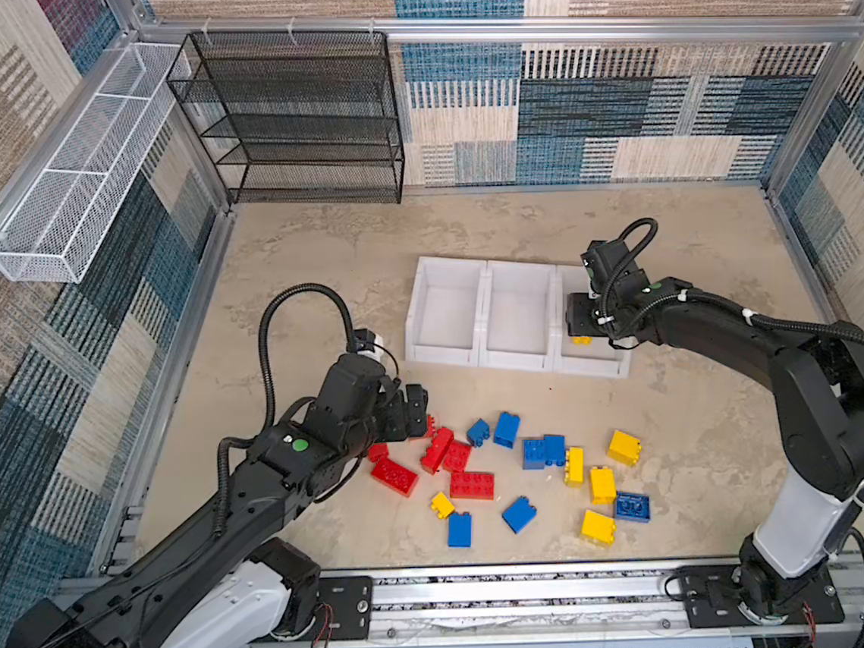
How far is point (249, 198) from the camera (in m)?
1.237
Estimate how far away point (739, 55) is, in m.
1.035
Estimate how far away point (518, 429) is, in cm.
89.7
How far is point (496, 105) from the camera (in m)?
1.111
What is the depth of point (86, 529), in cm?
82.7
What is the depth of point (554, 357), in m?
0.926
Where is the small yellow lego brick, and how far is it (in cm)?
(443, 508), 81.7 cm
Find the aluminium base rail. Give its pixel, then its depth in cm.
(599, 620), 74.0 cm
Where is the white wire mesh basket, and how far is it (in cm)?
(55, 232), 71.3 cm
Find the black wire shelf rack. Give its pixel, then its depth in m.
(280, 117), 1.113 m
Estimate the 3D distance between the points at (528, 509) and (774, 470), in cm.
37.4
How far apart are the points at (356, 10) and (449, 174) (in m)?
0.400
